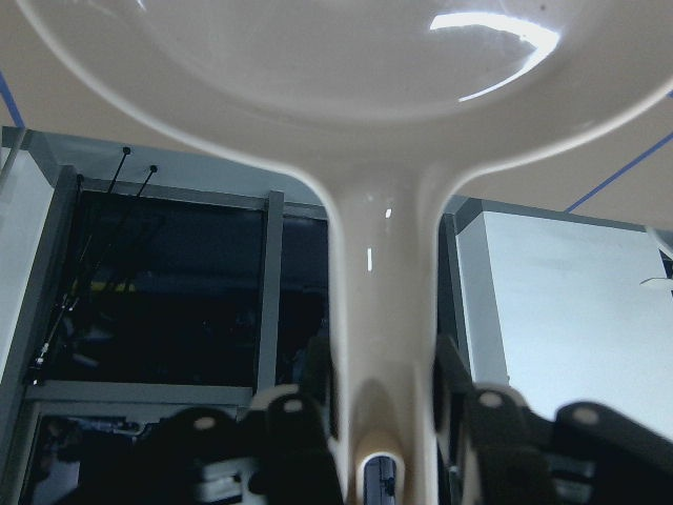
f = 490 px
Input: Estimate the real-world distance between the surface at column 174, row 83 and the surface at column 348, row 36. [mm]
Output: The segment joining the surface at column 174, row 83 and the surface at column 348, row 36 has a length of 65 millimeters.
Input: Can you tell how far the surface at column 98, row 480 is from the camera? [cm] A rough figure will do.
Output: The distance between the lens and the surface at column 98, row 480 is 8 centimeters.
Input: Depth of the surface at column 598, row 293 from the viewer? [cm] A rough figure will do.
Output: The surface at column 598, row 293 has a depth from the camera of 141 centimeters.
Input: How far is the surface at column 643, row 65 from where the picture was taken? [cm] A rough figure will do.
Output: The depth of the surface at column 643, row 65 is 15 centimeters.
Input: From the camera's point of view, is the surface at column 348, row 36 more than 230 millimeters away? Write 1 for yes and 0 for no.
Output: 0
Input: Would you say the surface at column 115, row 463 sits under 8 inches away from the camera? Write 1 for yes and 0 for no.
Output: 1
